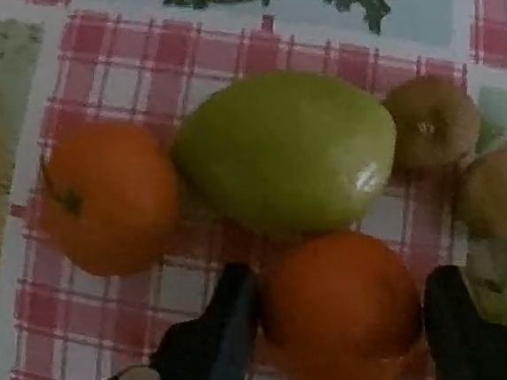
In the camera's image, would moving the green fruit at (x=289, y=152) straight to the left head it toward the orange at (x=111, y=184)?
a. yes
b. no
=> a. yes
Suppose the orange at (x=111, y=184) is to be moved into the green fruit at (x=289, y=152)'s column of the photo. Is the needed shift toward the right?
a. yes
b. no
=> a. yes
